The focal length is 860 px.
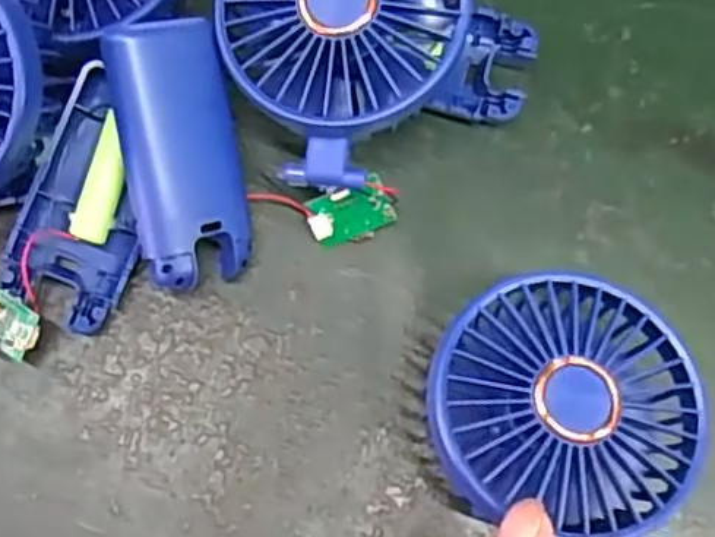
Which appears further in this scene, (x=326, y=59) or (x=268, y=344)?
(x=268, y=344)

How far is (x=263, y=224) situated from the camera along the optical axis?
33.7 centimetres

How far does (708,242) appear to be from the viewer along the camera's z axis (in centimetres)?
35.5

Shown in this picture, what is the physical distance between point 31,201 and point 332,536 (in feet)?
0.534

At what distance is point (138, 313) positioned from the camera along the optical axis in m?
0.323

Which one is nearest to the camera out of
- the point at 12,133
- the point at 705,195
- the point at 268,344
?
the point at 12,133

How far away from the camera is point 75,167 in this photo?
1.010ft

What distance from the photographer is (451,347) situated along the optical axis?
0.290 m

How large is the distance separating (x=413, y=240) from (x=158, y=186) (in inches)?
4.04

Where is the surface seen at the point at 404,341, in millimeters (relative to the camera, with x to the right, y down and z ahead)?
(17, 28, 331)

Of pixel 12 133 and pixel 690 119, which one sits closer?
pixel 12 133

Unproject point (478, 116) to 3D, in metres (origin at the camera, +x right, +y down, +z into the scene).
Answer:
(0.046, -0.059, 0.341)

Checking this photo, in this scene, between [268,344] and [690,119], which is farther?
[690,119]

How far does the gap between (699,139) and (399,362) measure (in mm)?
152

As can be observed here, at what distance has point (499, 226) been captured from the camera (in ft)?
1.137

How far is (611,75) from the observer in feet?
1.202

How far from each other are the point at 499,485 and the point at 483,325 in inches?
2.01

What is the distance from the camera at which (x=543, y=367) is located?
0.951ft

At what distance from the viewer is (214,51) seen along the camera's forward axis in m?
0.303

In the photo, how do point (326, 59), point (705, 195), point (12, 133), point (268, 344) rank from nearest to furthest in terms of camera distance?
point (12, 133), point (326, 59), point (268, 344), point (705, 195)

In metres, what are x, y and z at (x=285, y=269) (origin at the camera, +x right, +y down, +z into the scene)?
(-0.028, 0.001, 0.332)

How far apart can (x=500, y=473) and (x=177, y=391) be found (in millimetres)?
119

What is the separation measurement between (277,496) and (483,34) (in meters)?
0.197
